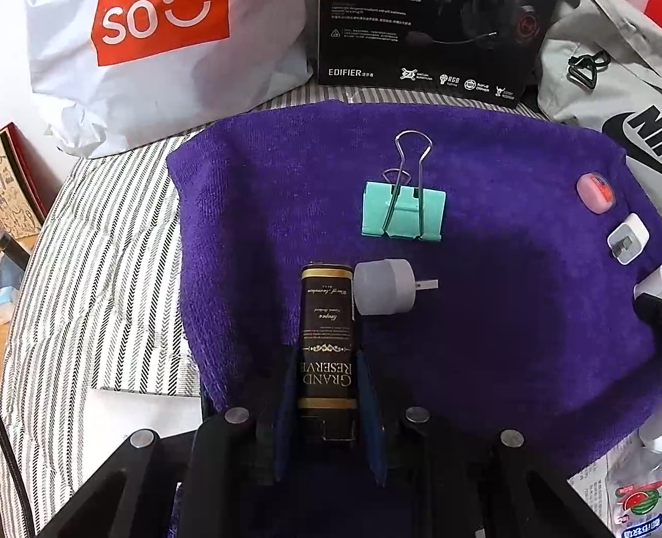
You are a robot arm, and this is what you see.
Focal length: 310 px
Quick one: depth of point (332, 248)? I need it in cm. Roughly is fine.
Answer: Looking through the camera, point (332, 248) is about 15 centimeters away.
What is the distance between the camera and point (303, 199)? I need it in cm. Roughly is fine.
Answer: The estimated depth of point (303, 199) from the camera is 16 centimeters.
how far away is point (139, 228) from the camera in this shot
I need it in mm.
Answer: Point (139, 228) is at a depth of 165 millimeters.
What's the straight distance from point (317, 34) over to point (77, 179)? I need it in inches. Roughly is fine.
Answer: The distance of point (317, 34) from point (77, 179) is about 9 inches.
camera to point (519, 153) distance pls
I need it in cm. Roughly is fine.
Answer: The depth of point (519, 153) is 19 centimeters.
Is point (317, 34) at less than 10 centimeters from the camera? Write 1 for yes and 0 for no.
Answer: 0
